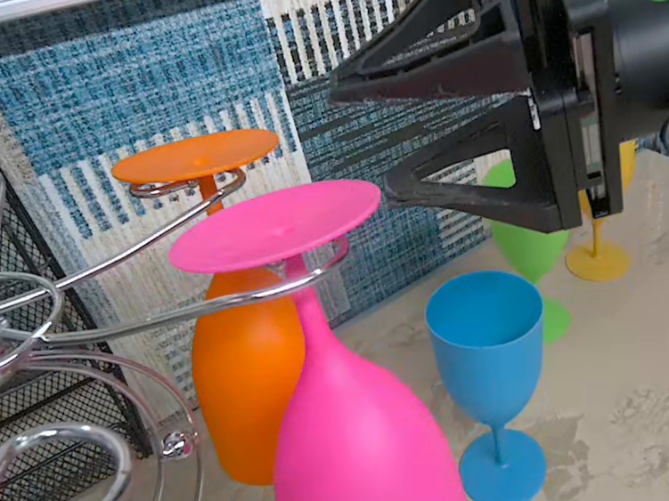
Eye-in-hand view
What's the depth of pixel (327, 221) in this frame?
21.5 centimeters
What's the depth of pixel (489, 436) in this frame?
51.5 centimeters
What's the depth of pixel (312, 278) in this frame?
19.8 centimeters
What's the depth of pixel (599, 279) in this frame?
64.4 centimeters
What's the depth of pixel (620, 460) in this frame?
46.0 centimeters
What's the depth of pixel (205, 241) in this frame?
23.1 centimeters
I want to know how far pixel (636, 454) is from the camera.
45.8 centimeters
